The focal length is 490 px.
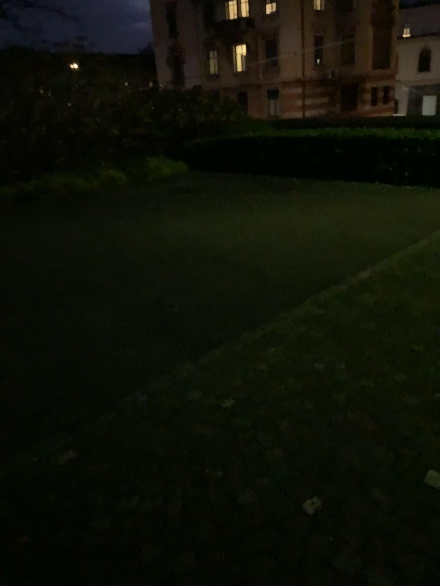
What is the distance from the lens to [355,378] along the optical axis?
258 centimetres

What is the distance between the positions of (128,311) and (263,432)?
173 centimetres

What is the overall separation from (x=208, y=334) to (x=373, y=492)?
1570 millimetres

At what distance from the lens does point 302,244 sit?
16.2ft

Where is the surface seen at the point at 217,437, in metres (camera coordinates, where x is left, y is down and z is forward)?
(0.01, 0.67, 2.20)

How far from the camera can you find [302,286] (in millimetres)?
3902

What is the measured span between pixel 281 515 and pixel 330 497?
0.20 metres

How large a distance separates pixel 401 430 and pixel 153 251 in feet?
10.9

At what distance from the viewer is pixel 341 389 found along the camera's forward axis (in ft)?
8.18

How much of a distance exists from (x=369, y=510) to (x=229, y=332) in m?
1.60

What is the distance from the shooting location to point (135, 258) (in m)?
4.81

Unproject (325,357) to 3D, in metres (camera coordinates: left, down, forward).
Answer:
(-0.61, 0.40, 2.81)

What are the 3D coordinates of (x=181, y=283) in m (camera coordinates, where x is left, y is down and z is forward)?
(0.32, -0.02, 4.10)

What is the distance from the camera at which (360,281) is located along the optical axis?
3914 millimetres

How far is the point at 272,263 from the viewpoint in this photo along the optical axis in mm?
4465

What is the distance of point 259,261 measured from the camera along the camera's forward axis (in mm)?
4539

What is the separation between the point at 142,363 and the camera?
2.88 meters
